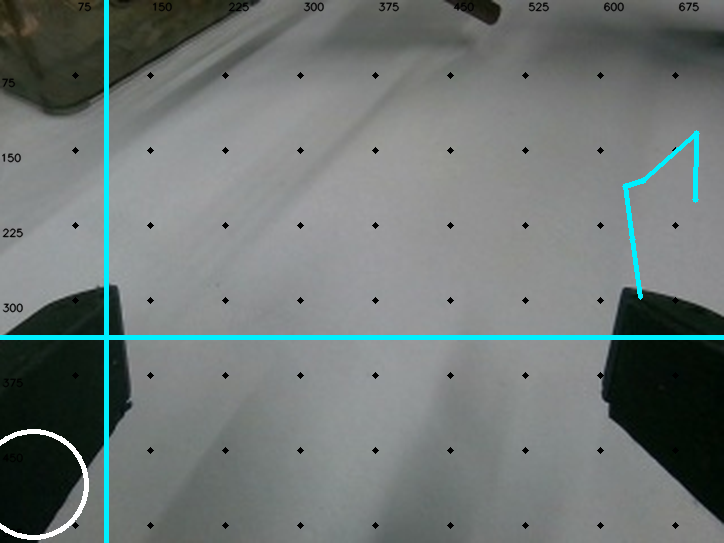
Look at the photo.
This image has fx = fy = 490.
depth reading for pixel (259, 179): 18.2 cm
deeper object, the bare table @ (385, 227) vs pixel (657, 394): the bare table @ (385, 227)
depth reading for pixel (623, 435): 14.3 cm
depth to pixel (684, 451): 7.2 cm
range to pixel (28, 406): 5.8 cm
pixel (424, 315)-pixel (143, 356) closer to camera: pixel (143, 356)
